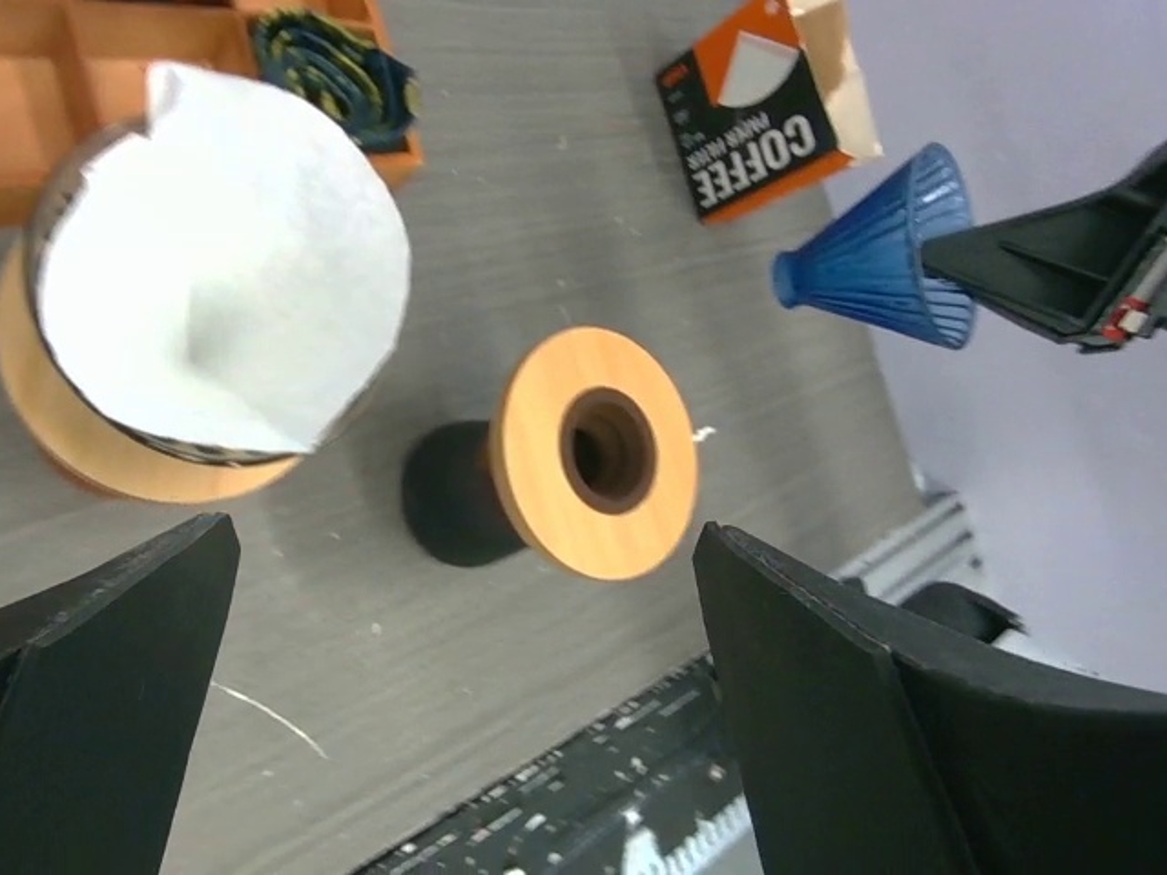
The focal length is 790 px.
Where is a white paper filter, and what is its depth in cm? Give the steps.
Position in the image: (225, 277)
Endpoints: (77, 198), (392, 346)
Size in the image = √((392 − 77)² + (346 − 198)²) = 348 px
True size ≈ 9.2 cm
Distance = focal length × true size ÷ size in the image = 790 × 9.2 ÷ 348 = 20.9 cm
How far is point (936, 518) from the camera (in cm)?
77.8
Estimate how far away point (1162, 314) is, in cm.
33.9
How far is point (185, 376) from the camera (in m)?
0.209
